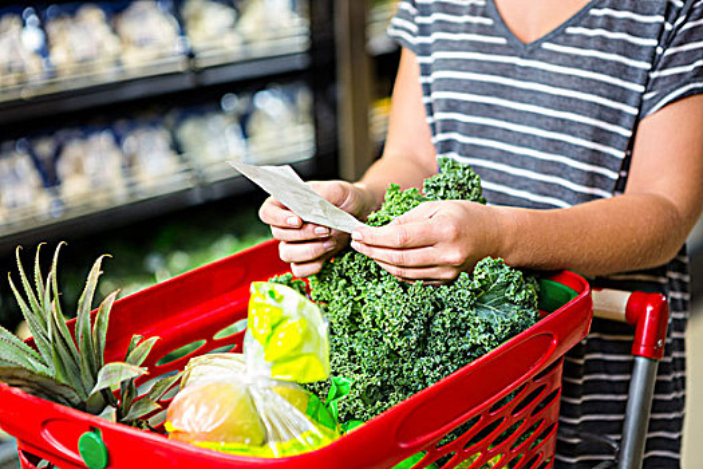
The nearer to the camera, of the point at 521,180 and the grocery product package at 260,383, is the grocery product package at 260,383.
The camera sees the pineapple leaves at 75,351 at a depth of 4.1 ft.
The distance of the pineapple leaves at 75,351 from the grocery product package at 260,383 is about 0.6 ft.
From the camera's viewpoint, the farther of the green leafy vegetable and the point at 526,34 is the point at 526,34.
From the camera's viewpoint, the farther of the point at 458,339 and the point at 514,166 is the point at 514,166.
